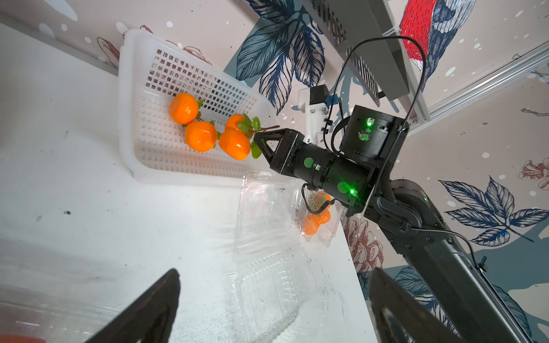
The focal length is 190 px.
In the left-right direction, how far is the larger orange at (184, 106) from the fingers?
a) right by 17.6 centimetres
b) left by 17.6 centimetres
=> b)
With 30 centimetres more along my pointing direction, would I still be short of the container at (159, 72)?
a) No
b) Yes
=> b)
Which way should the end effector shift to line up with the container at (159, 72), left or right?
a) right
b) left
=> b)
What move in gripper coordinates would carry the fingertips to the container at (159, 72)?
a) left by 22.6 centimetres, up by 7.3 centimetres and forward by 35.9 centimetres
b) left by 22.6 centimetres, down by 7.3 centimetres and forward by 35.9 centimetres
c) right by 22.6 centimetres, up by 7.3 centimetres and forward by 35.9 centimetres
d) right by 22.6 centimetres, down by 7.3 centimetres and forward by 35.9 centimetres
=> a)
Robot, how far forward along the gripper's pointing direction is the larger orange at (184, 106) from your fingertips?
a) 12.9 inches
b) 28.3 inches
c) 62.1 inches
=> a)
